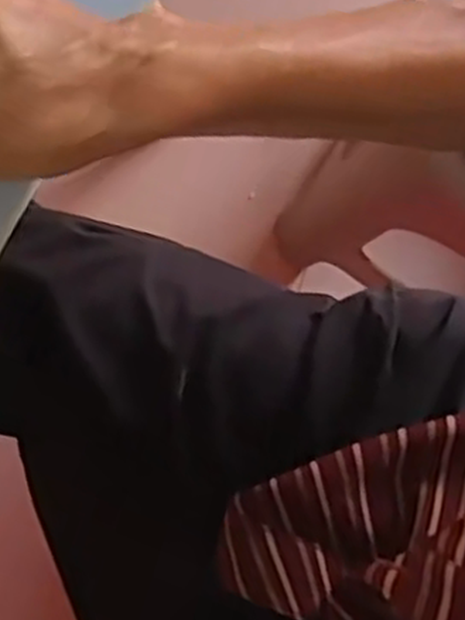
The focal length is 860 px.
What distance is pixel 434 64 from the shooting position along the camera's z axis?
27.2cm

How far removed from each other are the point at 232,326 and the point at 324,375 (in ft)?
0.162

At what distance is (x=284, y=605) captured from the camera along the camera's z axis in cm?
40.2

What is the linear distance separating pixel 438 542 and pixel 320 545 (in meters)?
0.061

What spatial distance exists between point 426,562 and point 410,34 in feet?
0.637

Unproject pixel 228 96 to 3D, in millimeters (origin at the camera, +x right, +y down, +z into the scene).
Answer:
(-1, -63, 250)

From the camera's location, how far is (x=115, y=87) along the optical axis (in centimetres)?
23.8

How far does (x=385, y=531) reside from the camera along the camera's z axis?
1.372 feet

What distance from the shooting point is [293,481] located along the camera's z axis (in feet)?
1.343

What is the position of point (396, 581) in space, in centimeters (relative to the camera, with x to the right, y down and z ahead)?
(5.6, 9.3, 33.8)

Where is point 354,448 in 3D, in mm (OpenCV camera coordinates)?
(52, 58, 411)

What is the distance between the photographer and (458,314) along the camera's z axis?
0.448 meters

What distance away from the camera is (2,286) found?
428 millimetres

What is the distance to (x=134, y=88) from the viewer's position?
9.45 inches

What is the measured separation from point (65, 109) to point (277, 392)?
0.227 m

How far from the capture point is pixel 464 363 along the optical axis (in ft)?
1.414
